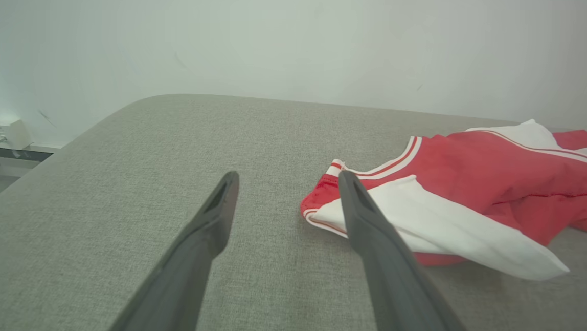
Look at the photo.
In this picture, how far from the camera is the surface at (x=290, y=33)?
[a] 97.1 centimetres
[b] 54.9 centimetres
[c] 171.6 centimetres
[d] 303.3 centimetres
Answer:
[b]
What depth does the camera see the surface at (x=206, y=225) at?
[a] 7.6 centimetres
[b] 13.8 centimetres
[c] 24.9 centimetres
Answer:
[a]
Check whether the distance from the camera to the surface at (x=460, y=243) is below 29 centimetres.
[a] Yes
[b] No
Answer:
[a]
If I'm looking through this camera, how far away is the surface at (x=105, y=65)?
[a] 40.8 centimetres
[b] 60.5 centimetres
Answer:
[b]
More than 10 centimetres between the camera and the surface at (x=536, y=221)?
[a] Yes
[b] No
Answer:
[a]
